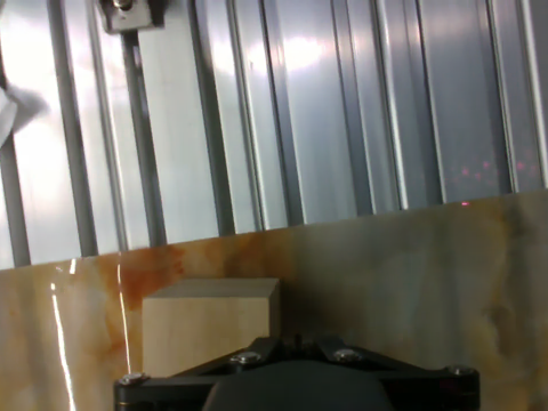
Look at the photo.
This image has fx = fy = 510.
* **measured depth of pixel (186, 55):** 299 millimeters.
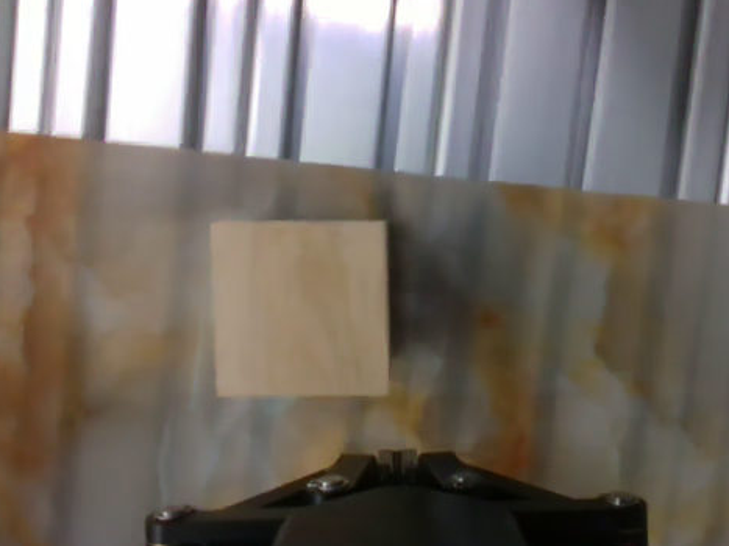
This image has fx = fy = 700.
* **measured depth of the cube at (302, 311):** 242 millimeters.
